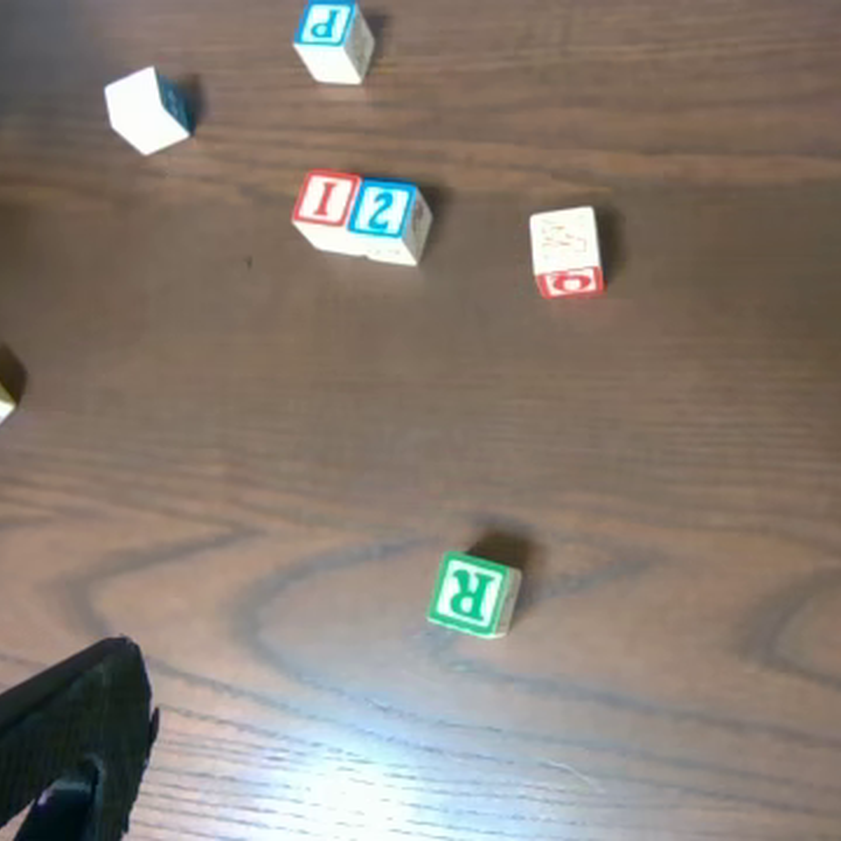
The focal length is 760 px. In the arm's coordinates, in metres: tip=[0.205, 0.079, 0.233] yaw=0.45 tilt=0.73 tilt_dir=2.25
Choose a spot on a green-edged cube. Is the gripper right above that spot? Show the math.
Green-edged cube: at (475, 594)
Spot straight below the gripper: (621, 653)
Offset right in the picture ≈ -0.058 m
Offset up in the picture ≈ 0.023 m
Picture right, in the arm's axes = (cos(yaw), sin(yaw)) = (cos(0.45), sin(0.45)) = (0.900, 0.435)
Picture up, in the arm's axes = (-sin(yaw), cos(yaw)) = (-0.435, 0.900)
Move = offset right × picture right + offset up × picture up = -0.058 × (0.900, 0.435) + 0.023 × (-0.435, 0.900) = (-0.062, -0.005) m
New position = tip + move = (0.205, 0.079) + (-0.062, -0.005) = (0.143, 0.074) m
Distance to move = √((-0.062)² + (-0.005)²) = 0.062 m
Lined up (within 0.02 m)? 0.062 ≥ 0.02, so no
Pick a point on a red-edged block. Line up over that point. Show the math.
Red-edged block: at (330, 188)
Spot straight below the gripper: (621, 653)
Offset right in the picture ≈ -0.134 m
Offset up in the picture ≈ 0.220 m
Picture right, in the arm's axes = (cos(yaw), sin(yaw)) = (cos(0.45), sin(0.45)) = (0.900, 0.435)
Picture up, in the arm's axes = (-sin(yaw), cos(yaw)) = (-0.435, 0.900)
Move = offset right × picture right + offset up × picture up = -0.134 × (0.900, 0.435) + 0.220 × (-0.435, 0.900) = (-0.216, 0.140) m
New position = tip + move = (0.205, 0.079) + (-0.216, 0.140) = (-0.011, 0.219) m
Distance to move = √((-0.216)² + 0.140²) = 0.257 m
Lined up to begin with (within 0.02 m)? 0.257 ≥ 0.02, so no
